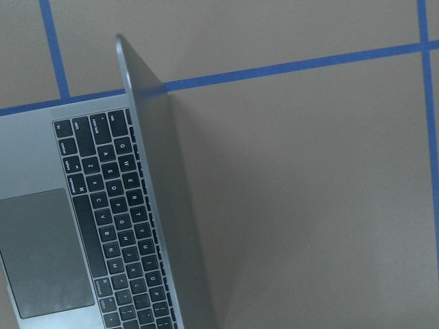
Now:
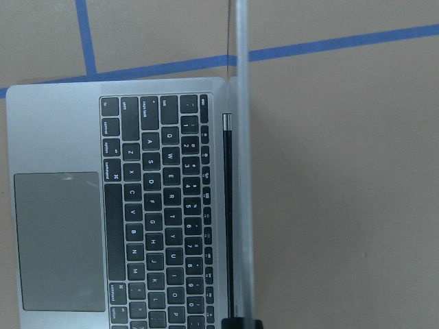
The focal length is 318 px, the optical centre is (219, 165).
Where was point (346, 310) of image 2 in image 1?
[297, 290]
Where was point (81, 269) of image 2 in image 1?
[67, 273]
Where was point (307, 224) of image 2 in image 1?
[262, 222]
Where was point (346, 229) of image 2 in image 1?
[295, 224]
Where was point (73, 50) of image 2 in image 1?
[46, 76]
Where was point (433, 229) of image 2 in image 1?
[365, 221]
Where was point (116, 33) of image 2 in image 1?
[86, 60]
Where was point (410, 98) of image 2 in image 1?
[345, 114]
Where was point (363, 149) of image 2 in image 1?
[307, 158]
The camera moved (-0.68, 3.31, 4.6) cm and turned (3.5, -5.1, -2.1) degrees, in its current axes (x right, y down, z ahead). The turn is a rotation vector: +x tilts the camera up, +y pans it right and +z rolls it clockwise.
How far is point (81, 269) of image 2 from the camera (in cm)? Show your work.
In image 1: (67, 273)
Lens distortion: small
Without the rotation = (67, 273) rotated by (-3.5, 5.1, 2.1) degrees = (93, 285)
Shift in y = 285 - 269 = 16 px
Pixels from centre = 285 - 165 = 120 px
Depth = (focal length * move down - pixels from centre * move ahead) / shift = (318 * 3.31 - 120 * 4.6) / 16 = (1052.58 - 552) / 16 = 500.58 / 16 = 31.3 cm
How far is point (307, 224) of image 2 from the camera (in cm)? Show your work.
In image 1: (262, 222)
Lens distortion: small
Without the rotation = (262, 222) rotated by (-3.5, 5.1, 2.1) degrees = (289, 246)
Shift in y = 246 - 224 = 22 px
Pixels from centre = 246 - 165 = 81 px
Depth = (focal length * move down - pixels from centre * move ahead) / shift = (318 * 3.31 - 81 * 4.6) / 22 = (1052.58 - 372.6) / 22 = 679.98 / 22 = 30.9 cm
